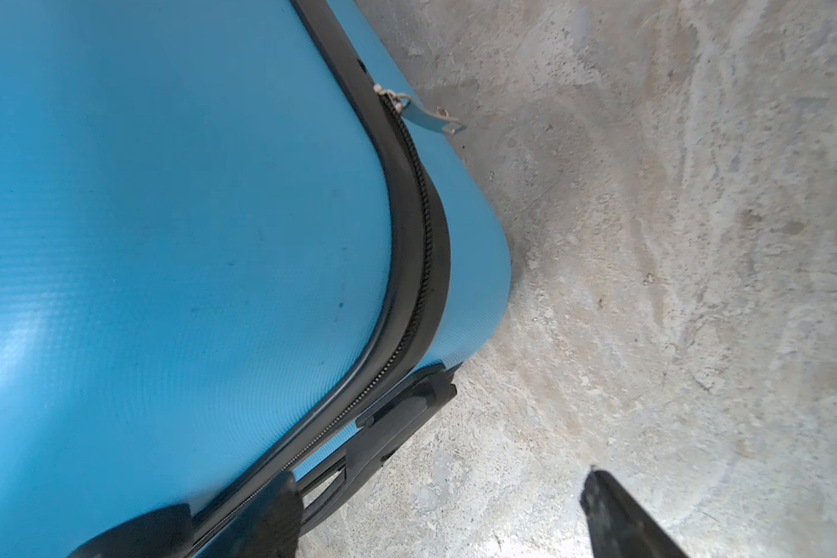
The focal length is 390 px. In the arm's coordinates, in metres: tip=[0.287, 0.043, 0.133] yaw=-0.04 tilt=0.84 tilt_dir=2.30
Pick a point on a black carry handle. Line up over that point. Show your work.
Black carry handle: pixel (397, 416)
Going straight down, the gripper lands at: (585, 399)
Offset right in the image: about -0.052 m
Offset up in the image: about 0.001 m
Image right, in the arm's axes = (cos(yaw), sin(yaw)) = (cos(-0.04), sin(-0.04)) = (0.999, -0.040)
Image up, in the arm's axes = (-sin(yaw), cos(yaw)) = (0.040, 0.999)
Move = offset right * image right + offset up * image up = -0.052 * (0.999, -0.040) + 0.001 * (0.040, 0.999) = (-0.052, 0.003) m
Goal = tip + move = (0.287, 0.043) + (-0.052, 0.003) = (0.235, 0.046) m
Length of the move = sqrt((-0.052)^2 + 0.003^2) = 0.052 m
Already lined up (within 0.02 m)? 0.052 >= 0.02, so no
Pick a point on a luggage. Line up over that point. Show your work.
Luggage: pixel (201, 262)
Going straight down, the gripper lands at: (585, 399)
Offset right in the image: about -0.020 m
Offset up in the image: about 0.049 m
Image right, in the arm's axes = (cos(yaw), sin(yaw)) = (cos(-0.04), sin(-0.04)) = (0.999, -0.040)
Image up, in the arm's axes = (-sin(yaw), cos(yaw)) = (0.040, 0.999)
Move = offset right * image right + offset up * image up = -0.020 * (0.999, -0.040) + 0.049 * (0.040, 0.999) = (-0.018, 0.050) m
Goal = tip + move = (0.287, 0.043) + (-0.018, 0.050) = (0.269, 0.093) m
Length of the move = sqrt((-0.018)^2 + 0.050^2) = 0.053 m
Already lined up (within 0.02 m)? 0.053 >= 0.02, so no
